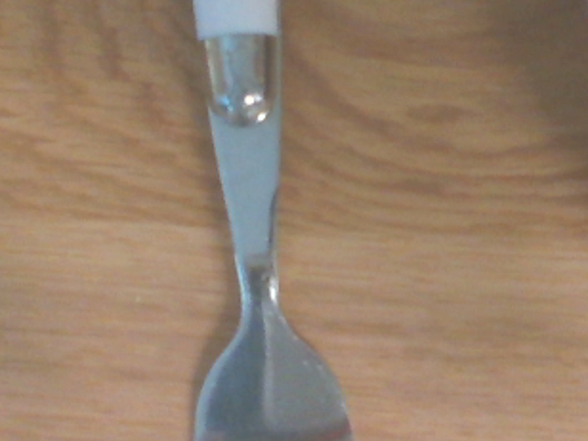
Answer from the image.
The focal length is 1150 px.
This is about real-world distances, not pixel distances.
(1) How distant is point 298,21 from point 377,422?
Solution: 65 mm
(2) How far is point 296,333 from me, looking through this camera?
Solution: 185 mm
(3) At which pixel can you see a white-handled fork, and how far away, in mm?
Solution: 245,199, 181 mm
